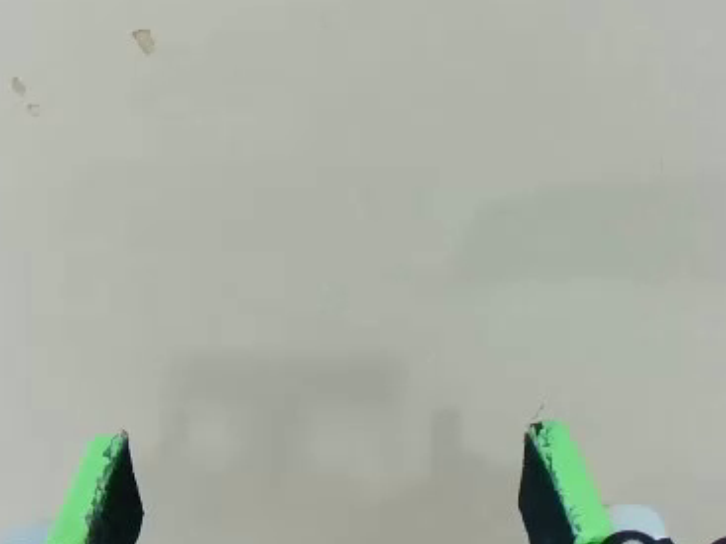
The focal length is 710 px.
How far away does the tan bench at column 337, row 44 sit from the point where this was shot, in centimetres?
approximately 26.4 cm
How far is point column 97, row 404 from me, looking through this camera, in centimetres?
approximately 25.8 cm
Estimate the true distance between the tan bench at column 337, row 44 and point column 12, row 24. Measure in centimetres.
approximately 14.5 cm
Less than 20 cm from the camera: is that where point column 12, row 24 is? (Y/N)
N
